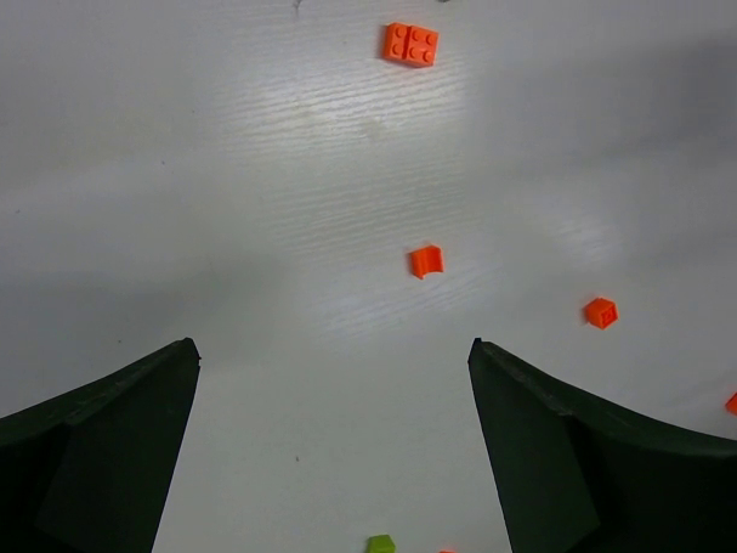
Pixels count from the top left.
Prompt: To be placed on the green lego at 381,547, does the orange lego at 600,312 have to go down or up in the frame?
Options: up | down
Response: down

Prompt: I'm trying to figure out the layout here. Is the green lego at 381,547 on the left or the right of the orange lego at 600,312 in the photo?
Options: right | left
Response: left

